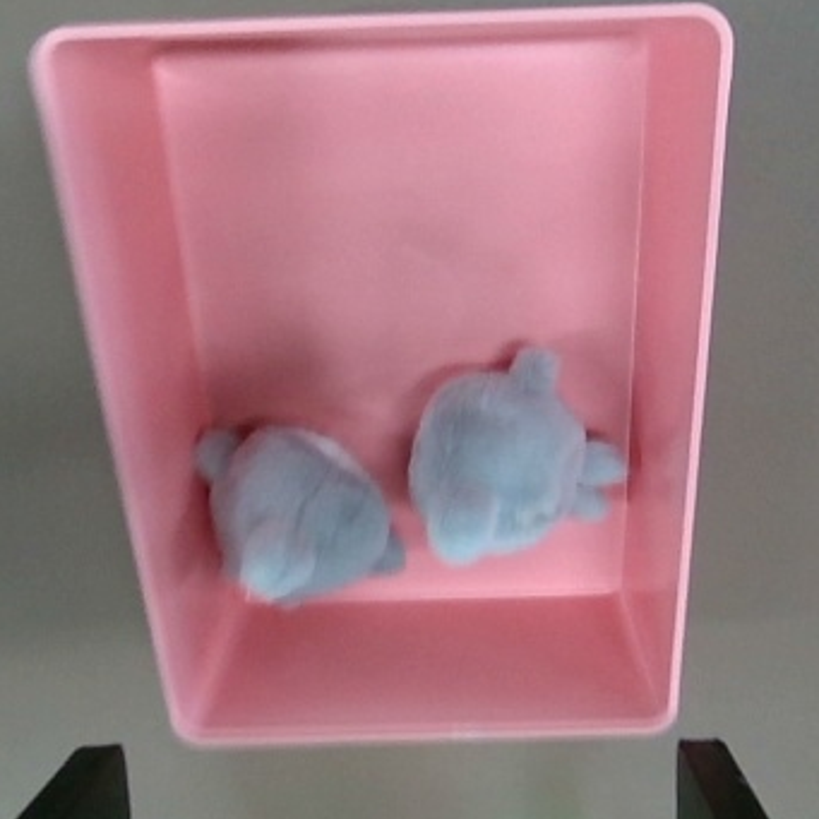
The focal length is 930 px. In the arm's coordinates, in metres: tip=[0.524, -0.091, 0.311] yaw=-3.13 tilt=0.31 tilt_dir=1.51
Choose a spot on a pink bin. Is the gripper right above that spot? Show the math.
Pink bin: pixel (390, 200)
Spot straight below the gripper: (449, 274)
Gap right in the picture: about -0.028 m
Gap up in the picture: about 0.036 m
Picture right, in the arm's axes = (cos(yaw), sin(yaw)) = (cos(-3.13), sin(-3.13)) = (-1.000, -0.012)
Picture up, in the arm's axes = (-sin(yaw), cos(yaw)) = (0.012, -1.000)
Move = gap right * picture right + gap up * picture up = -0.028 * (-1.000, -0.012) + 0.036 * (0.012, -1.000) = (0.028, -0.036) m
Target = tip + move = (0.524, -0.091) + (0.028, -0.036) = (0.552, -0.127) m
Length of the move = sqrt(0.028^2 + (-0.036)^2) = 0.046 m
Lined up (within 0.02 m)? 0.046 >= 0.02, so no
